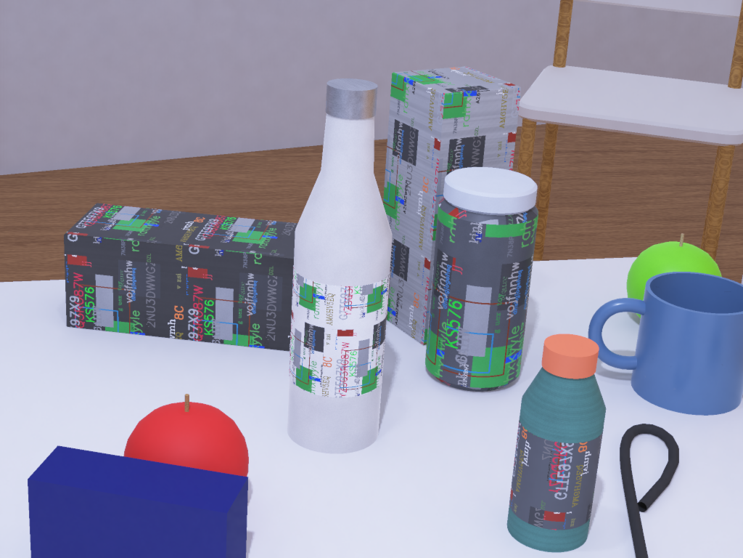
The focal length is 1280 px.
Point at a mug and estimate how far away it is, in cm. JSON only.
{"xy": [683, 342], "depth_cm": 87.7}
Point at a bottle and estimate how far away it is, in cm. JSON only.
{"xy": [558, 448], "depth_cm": 70.0}
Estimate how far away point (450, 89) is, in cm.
91.0
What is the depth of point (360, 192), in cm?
76.1
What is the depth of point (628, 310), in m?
0.902
